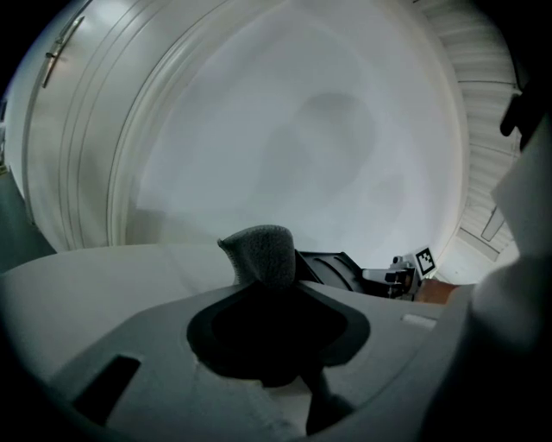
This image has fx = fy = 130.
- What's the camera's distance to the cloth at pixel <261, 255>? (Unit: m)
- Approximately 0.100 m
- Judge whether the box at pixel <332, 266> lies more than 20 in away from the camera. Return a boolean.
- False
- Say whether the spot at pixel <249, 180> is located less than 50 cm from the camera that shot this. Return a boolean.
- True
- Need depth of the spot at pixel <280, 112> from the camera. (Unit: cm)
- Approximately 20.5 cm
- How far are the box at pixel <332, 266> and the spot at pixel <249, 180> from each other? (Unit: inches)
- Approximately 9.2 in
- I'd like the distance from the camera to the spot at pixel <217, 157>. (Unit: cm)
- Approximately 21.9 cm
